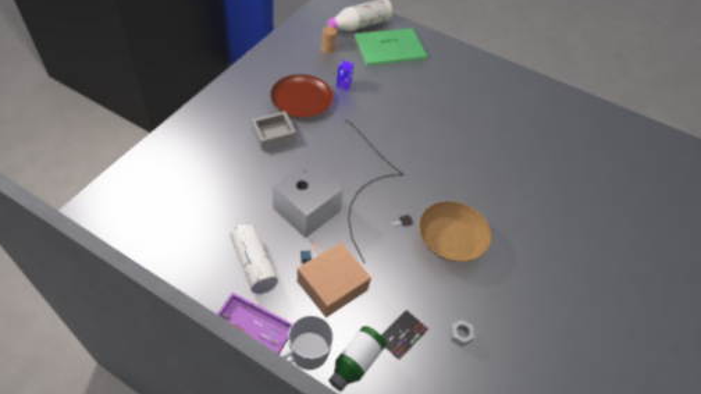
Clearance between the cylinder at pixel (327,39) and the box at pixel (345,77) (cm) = 11.1 centimeters
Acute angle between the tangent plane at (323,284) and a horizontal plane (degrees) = 1°
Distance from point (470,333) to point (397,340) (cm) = 13.2 centimeters
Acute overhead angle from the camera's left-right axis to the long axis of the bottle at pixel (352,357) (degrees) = 53°
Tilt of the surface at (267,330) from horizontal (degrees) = 0°
